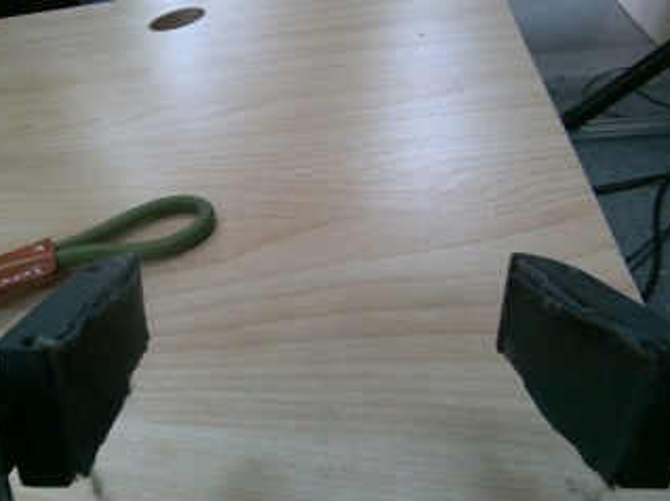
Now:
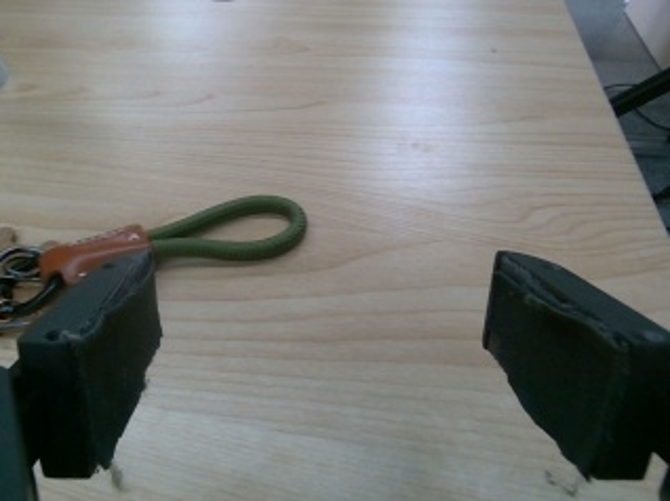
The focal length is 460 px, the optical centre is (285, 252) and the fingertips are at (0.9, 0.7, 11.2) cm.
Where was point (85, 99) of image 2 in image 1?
[28, 134]
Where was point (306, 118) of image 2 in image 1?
[231, 122]
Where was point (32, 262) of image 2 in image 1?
out of view
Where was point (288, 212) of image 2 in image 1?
[196, 209]
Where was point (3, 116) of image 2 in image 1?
out of view
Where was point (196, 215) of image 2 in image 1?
[106, 223]
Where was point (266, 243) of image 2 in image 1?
[170, 240]
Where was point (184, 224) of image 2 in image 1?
[93, 232]
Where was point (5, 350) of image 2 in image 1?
out of view
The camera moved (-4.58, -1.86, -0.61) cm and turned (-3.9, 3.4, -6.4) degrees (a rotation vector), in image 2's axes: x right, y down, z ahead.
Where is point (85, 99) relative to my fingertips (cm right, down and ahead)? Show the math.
Match in image 1: (28, 134)
Lens distortion: small
Without the rotation = (28, 134) rotated by (3.9, -3.4, 6.4) degrees = (2, 64)
Shift in x = 2 − 85 = -83 px
Pixels from centre = 2 − 285 = -283 px
Depth = (focal length × move right − pixels from centre × move ahead) / shift = (460 × (-4.58) − (-283) × (-0.61)) / (-83) = (-2106.8 − 172.63) / (-83) = -2279.43 / (-83) = 27.5 cm
Right of the camera ≈ -12.1 cm
Down from the camera ≈ -9.2 cm
Offset = (right, down, depth) − fingertips = (-12.1, -9.2, 27.5) − (0.9, 0.7, 11.2) = (-13.0, -9.9, 16.3) cm
Between the fingers? no
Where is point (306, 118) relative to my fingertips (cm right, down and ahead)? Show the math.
Match in image 1: (231, 122)
Lens distortion: small
Without the rotation = (231, 122) rotated by (3.9, -3.4, 6.4) degrees = (219, 79)
Shift in x = 219 − 306 = -87 px
Pixels from centre = 219 − 285 = -66 px
Depth = (focal length × move right − pixels from centre × move ahead) / shift = (460 × (-4.58) − (-66) × (-0.61)) / (-87) = (-2106.8 − 40.26) / (-87) = -2147.06 / (-87) = 24.7 cm
Right of the camera = (x − centre x) × depth / focal length = (306 − 285) × 24.7 / 460 = 1.1 cm
Down from the camera = (y − centre y) × depth / focal length = (118 − 252) × 24.7 / 460 = -7.2 cm
Offset = (right, down, depth) − fingertips = (1.1, -7.2, 24.7) − (0.9, 0.7, 11.2) = (0.2, -7.9, 13.5) cm
Between the fingers? no
